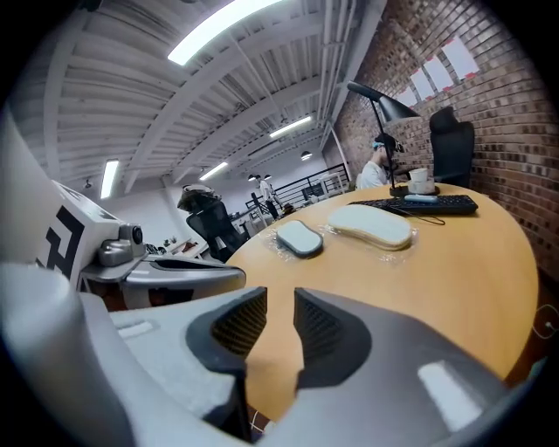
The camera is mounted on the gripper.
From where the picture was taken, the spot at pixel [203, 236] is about 1.46 m away.
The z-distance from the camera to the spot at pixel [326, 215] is 0.59 m.
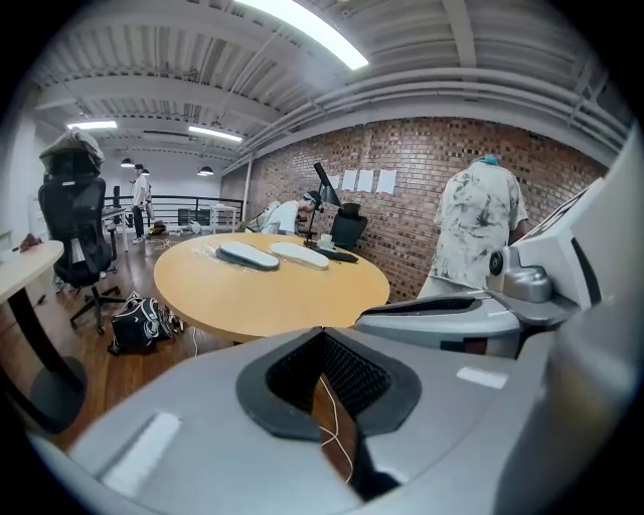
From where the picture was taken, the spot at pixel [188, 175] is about 3.80 m away.
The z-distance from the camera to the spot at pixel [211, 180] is 4.57 m.
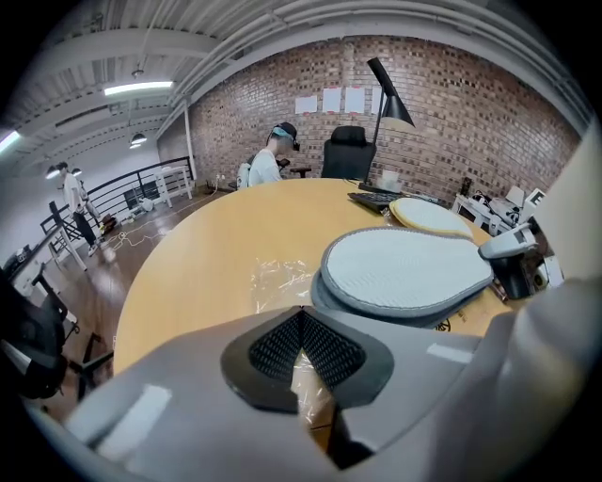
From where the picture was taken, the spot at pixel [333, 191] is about 0.48 m away.
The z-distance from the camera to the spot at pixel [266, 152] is 1.01 m.
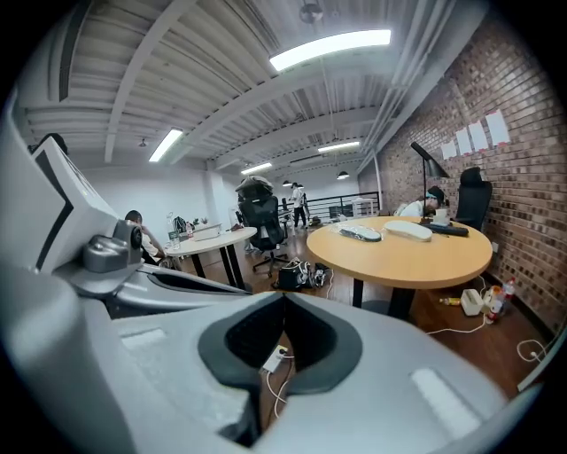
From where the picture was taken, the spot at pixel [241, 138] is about 3.29 m away.
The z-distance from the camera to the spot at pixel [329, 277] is 1.61 m.
